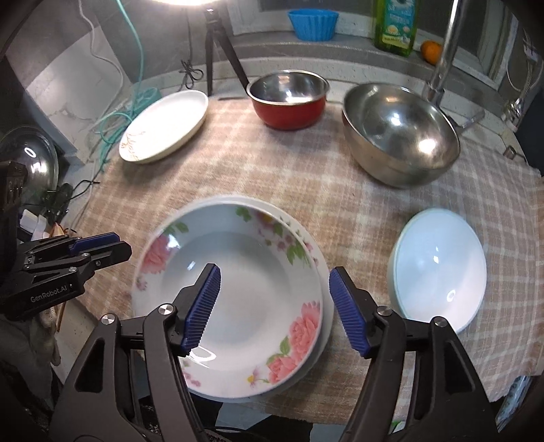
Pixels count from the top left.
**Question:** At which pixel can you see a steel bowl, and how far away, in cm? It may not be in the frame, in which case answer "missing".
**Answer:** (x=398, y=136), 21.1 cm

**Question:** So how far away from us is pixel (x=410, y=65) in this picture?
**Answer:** About 28.0 cm.

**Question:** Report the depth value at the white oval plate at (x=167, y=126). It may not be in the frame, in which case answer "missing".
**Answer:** About 32.7 cm.

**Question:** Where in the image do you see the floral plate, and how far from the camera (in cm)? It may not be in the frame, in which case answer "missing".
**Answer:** (x=306, y=235), 18.3 cm

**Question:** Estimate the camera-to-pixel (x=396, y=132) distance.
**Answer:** About 21.1 cm.

